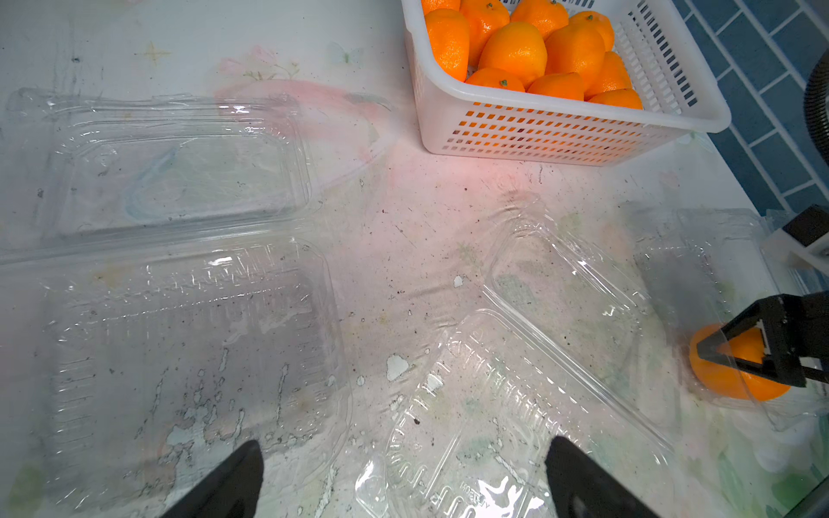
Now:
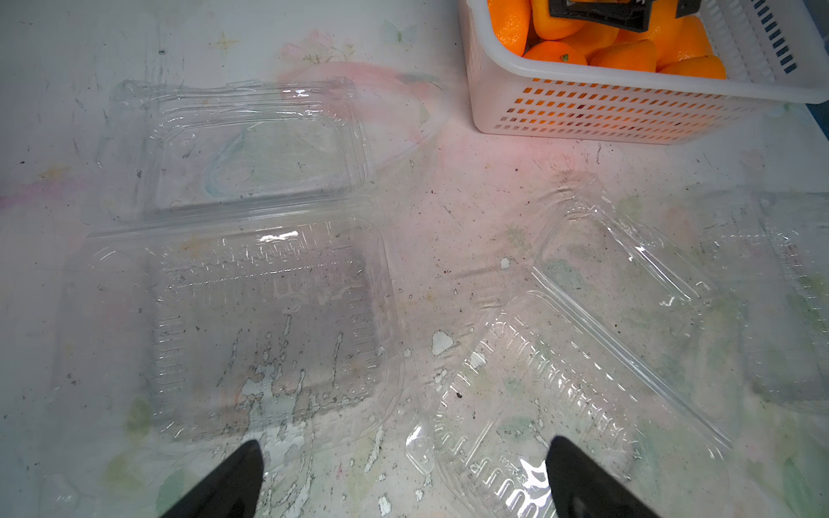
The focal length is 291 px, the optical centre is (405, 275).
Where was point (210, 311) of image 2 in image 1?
[128, 350]
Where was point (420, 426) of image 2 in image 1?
[371, 464]
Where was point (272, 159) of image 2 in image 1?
[207, 177]
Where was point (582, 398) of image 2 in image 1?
[538, 412]
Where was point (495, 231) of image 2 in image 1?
[448, 249]
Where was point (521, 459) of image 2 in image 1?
[482, 483]
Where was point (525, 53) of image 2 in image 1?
[467, 78]
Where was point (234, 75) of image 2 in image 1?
[164, 88]
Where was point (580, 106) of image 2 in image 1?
[520, 130]
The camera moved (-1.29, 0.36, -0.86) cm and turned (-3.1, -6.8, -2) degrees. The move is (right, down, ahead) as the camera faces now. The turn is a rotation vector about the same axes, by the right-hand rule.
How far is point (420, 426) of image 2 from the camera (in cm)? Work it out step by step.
Match in image 1: (371, 464)
Lens distortion: small, but non-square pixels can throw off triangulation
Depth by eye ≈ 24.1 cm
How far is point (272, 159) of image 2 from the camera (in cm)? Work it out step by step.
Match in image 1: (207, 177)
Lens distortion: small
Corrected for the turn = (207, 177) rotated by (3.1, 6.8, 2) degrees = (254, 161)
Disparity in x = 254 − 272 = -18 px
Pixels from centre = 254 − 405 = -151 px
Depth = (focal length × move right − pixels from centre × move ahead) / disparity = (291 × (-1.29) − (-151) × (-0.86)) / (-18) = (-375.39 − 129.86) / (-18) = -505.25 / (-18) = 28.1 cm
